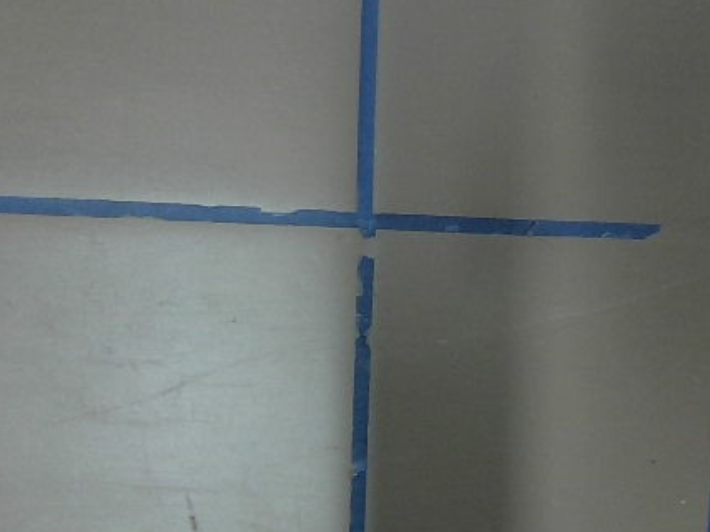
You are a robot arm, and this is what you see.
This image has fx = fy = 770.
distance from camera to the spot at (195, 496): 49.2 centimeters
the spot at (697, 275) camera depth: 47.9 centimeters
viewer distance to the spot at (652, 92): 46.8 centimeters
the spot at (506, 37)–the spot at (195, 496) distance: 34.3 centimeters
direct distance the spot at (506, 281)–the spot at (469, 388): 7.2 centimeters
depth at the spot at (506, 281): 47.9 centimeters
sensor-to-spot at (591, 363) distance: 48.5 centimeters
